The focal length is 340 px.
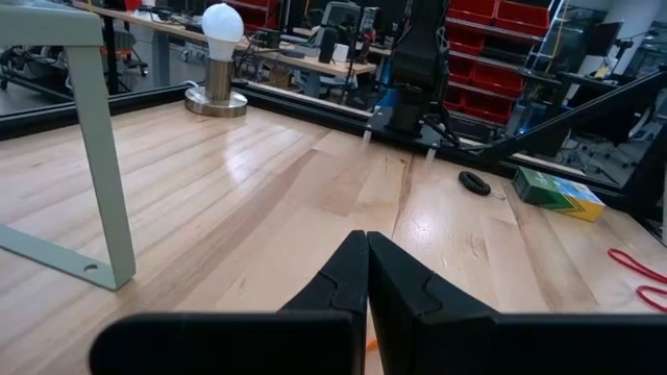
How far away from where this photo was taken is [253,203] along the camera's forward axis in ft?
1.055

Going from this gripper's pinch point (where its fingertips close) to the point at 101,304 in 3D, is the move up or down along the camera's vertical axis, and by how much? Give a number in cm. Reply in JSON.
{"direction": "down", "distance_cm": 4.7}

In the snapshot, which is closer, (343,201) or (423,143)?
(343,201)

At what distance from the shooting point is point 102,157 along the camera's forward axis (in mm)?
163

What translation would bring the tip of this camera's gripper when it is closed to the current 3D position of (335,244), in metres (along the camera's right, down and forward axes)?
(-0.011, 0.027, 0.179)

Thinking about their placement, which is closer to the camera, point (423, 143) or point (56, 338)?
point (56, 338)

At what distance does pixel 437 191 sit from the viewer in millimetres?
433

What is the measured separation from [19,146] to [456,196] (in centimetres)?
48.0

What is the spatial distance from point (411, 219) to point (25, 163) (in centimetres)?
37.0

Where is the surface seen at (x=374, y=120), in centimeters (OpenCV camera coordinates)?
(6.6, -12.2, 58.6)

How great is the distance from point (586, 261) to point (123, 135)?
20.97 inches

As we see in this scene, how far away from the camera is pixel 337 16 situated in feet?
8.032

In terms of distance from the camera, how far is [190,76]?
3169 mm

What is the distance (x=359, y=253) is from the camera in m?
0.086

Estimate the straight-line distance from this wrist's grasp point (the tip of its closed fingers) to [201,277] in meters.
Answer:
0.159

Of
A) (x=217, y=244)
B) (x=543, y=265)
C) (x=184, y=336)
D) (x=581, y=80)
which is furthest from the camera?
(x=581, y=80)

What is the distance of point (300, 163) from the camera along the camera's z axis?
0.427 metres

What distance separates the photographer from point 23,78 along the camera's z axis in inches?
97.97

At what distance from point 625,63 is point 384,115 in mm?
3783

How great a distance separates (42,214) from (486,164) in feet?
1.782

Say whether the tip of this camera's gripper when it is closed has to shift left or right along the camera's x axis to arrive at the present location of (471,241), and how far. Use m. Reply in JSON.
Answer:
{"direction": "right", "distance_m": 0.126}

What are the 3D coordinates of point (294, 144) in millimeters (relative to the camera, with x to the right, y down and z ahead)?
(-60, -66, 484)

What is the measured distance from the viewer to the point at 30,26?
0.119 metres

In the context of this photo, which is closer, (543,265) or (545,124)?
(543,265)

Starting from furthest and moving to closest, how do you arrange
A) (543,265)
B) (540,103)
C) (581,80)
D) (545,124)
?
1. (540,103)
2. (581,80)
3. (545,124)
4. (543,265)

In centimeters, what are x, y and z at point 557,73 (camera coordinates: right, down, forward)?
(218.3, -115.9, 330.3)

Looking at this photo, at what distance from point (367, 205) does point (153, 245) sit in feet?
0.673
